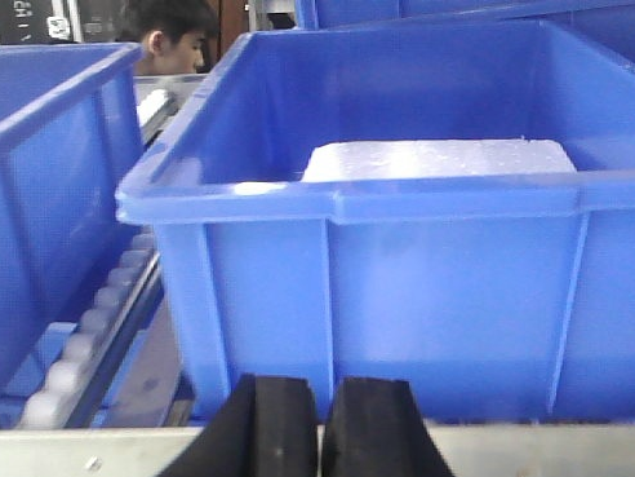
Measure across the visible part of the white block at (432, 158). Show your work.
True span ≈ 24.1 cm
Edge pixels: (308, 163), (567, 154)
Span in pixels = √((567 − 308)² + (163 − 154)²) = 259 px
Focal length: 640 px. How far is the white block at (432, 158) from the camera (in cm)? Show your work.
Distance = focal length × true span / span in pixels = 640 × 24.1 / 259 = 59.6 cm
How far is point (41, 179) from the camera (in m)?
0.53
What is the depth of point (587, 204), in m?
0.33
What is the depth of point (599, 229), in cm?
34.9
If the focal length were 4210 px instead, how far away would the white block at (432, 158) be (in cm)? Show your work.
Distance = focal length × true span / span in pixels = 4210 × 24.1 / 259 = 391.7 cm
